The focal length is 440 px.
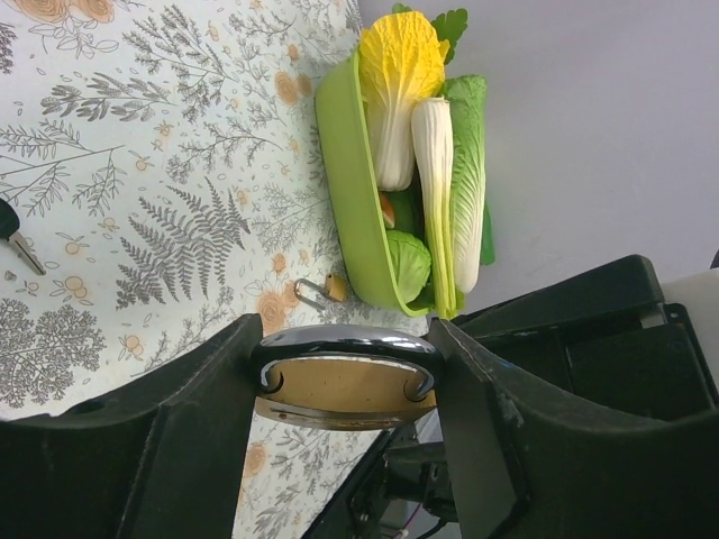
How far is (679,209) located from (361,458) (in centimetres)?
55.6

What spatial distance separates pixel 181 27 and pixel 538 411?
1.462ft

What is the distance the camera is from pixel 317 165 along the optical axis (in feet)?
1.812

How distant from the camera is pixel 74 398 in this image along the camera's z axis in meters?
0.291

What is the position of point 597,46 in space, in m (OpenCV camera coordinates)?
(0.338, -0.312, 0.598)

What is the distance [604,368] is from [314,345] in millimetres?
144

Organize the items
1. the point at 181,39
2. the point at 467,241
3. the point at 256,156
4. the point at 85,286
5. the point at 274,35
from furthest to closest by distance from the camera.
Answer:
the point at 467,241 → the point at 274,35 → the point at 256,156 → the point at 181,39 → the point at 85,286

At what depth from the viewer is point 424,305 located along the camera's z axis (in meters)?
0.593

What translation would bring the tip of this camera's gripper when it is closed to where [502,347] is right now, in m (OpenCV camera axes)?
(0.076, 0.018, 0.067)

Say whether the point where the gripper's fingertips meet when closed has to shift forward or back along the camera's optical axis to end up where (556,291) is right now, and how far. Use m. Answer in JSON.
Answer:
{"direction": "forward", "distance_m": 0.046}

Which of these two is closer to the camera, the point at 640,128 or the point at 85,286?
the point at 85,286

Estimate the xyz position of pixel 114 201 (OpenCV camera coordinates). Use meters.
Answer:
(-0.177, -0.054, 0.327)

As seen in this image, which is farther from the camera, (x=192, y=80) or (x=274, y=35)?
(x=274, y=35)

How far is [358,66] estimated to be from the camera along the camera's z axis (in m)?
0.508

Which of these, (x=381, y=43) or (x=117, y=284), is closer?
(x=117, y=284)

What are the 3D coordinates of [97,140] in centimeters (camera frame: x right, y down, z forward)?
(-18.6, -9.8, 32.1)

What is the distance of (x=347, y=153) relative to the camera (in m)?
0.522

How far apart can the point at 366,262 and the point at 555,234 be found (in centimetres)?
34.4

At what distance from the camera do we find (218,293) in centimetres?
40.2

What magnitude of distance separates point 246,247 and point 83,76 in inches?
7.53

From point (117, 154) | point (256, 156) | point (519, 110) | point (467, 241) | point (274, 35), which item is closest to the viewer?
point (117, 154)

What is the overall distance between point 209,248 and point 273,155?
5.66 inches

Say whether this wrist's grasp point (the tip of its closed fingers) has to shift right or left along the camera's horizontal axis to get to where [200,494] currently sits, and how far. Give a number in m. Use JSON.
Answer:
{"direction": "left", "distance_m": 0.030}

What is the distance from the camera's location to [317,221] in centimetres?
54.3

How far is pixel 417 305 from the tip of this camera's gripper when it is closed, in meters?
0.449

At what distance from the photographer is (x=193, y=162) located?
393mm

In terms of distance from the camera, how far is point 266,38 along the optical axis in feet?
1.620
